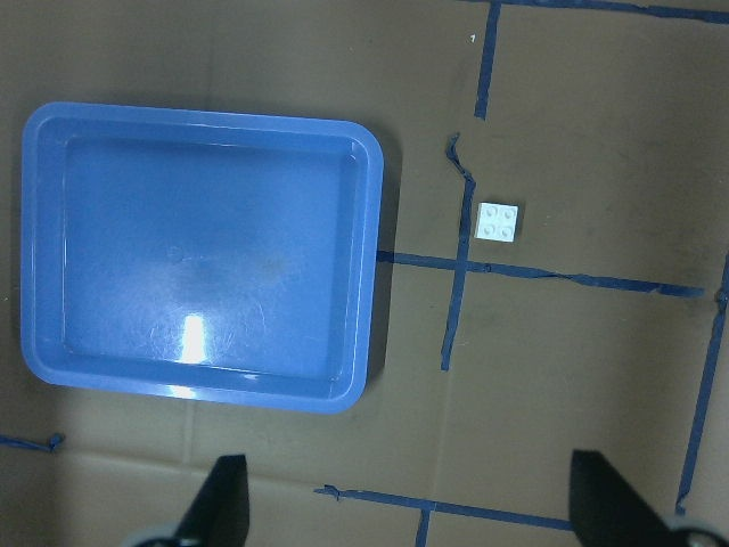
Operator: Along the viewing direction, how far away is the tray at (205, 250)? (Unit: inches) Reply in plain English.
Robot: From the viewpoint of this photo, the tray at (205, 250) is 20.1 in away.
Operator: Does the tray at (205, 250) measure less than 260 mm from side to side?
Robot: no
